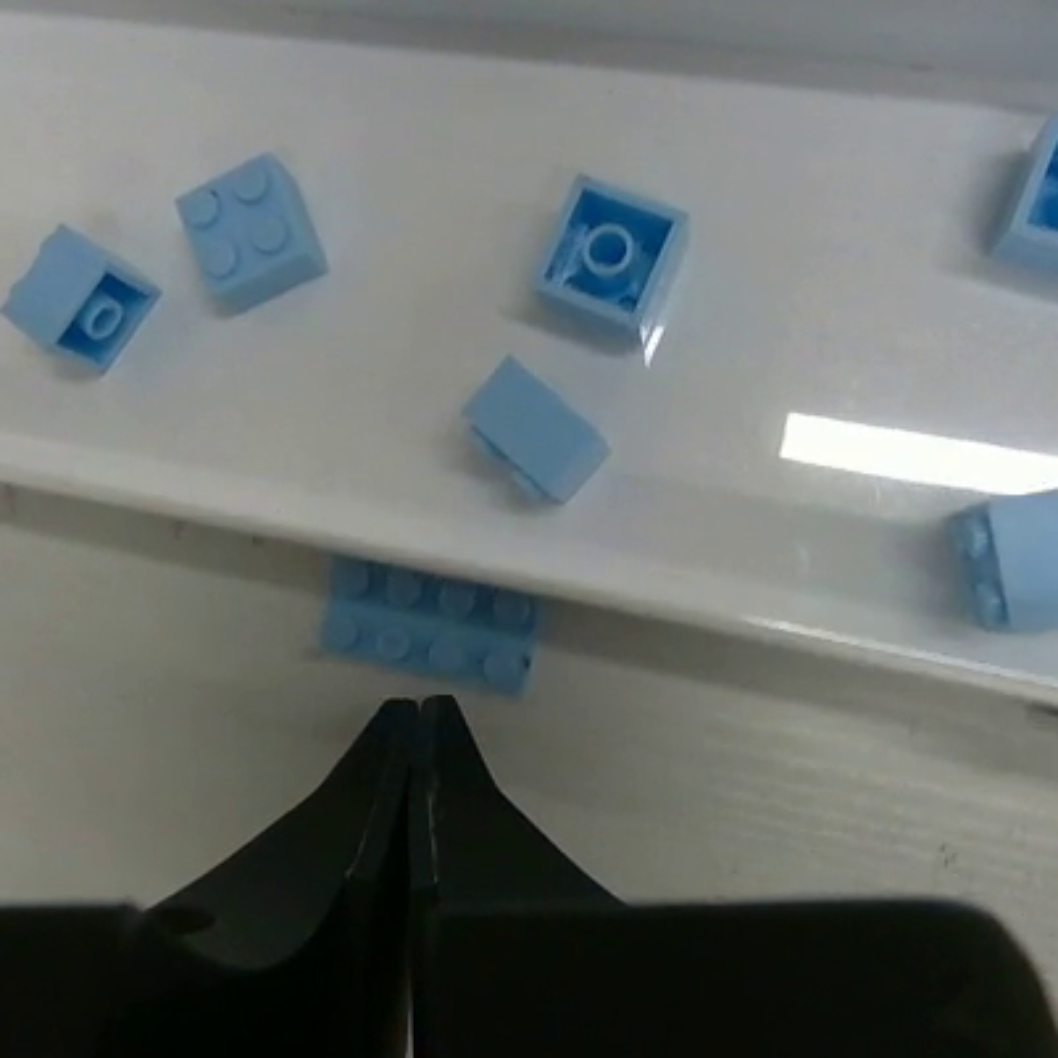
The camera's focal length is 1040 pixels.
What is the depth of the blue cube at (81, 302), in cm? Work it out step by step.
Real span ≈ 1.7 cm
Edge pixels: (31, 268), (131, 337)
Apparent span = sqrt((131 - 31)^2 + (337 - 268)^2) = 121 px
Depth = focal length * real span / apparent span = 1040 * 1.7 / 121 = 14.6 cm
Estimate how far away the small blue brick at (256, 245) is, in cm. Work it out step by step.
Real span ≈ 1.8 cm
Edge pixels: (226, 175), (278, 296)
Apparent span = sqrt((278 - 226)^2 + (296 - 175)^2) = 132 px
Depth = focal length * real span / apparent span = 1040 * 1.8 / 132 = 14.2 cm
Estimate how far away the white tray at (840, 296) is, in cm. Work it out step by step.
Real span ≈ 7.3 cm
Edge pixels: (455, 570), (554, 64)
Apparent span = sqrt((554 - 455)^2 + (570 - 64)^2) = 516 px
Depth = focal length * real span / apparent span = 1040 * 7.3 / 516 = 14.7 cm
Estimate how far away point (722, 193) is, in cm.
14.1
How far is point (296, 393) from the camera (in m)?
0.15
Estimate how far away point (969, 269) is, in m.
0.13
